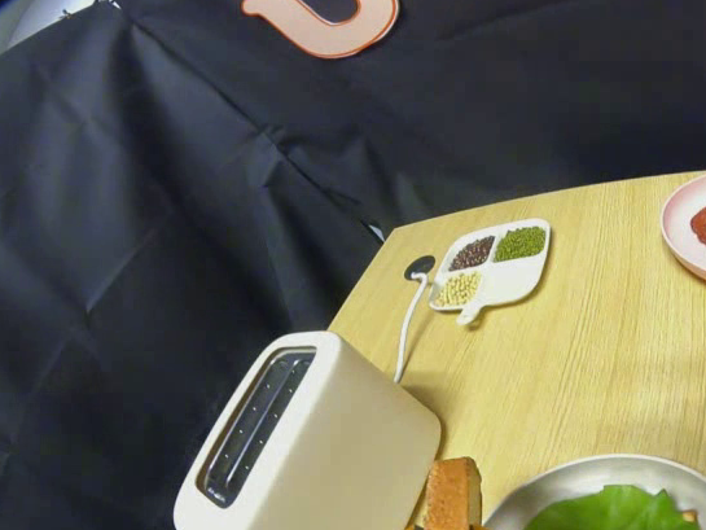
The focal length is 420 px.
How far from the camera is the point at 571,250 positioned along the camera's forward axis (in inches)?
17.71

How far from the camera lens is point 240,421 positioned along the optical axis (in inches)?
11.98

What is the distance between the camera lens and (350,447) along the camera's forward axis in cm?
27.2

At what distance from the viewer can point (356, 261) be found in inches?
44.22

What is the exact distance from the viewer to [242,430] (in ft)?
0.950

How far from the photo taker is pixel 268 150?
1.023 meters

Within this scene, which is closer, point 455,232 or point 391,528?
point 391,528

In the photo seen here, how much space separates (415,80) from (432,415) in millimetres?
642

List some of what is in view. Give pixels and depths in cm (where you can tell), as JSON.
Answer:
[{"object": "white cord", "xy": [407, 319]}, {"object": "white toaster", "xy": [305, 464], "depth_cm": 24.5}, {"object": "pink plate", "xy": [697, 204], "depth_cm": 35.3}, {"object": "divided dish", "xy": [499, 263], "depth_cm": 49.0}, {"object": "bread slice", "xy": [450, 529], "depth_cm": 10.5}]

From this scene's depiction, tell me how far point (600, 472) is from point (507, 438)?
103 mm

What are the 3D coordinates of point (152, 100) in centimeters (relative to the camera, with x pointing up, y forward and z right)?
(51.1, 92.7, -53.3)

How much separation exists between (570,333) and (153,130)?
3.425 ft

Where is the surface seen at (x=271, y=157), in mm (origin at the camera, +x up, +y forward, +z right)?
(312, 1025, -211)

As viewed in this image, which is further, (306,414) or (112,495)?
(112,495)

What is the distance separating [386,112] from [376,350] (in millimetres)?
549

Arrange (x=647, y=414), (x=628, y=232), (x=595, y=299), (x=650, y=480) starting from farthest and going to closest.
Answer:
1. (x=628, y=232)
2. (x=595, y=299)
3. (x=647, y=414)
4. (x=650, y=480)

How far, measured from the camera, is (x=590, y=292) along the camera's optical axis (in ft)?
1.243

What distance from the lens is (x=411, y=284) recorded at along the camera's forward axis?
62.8 cm
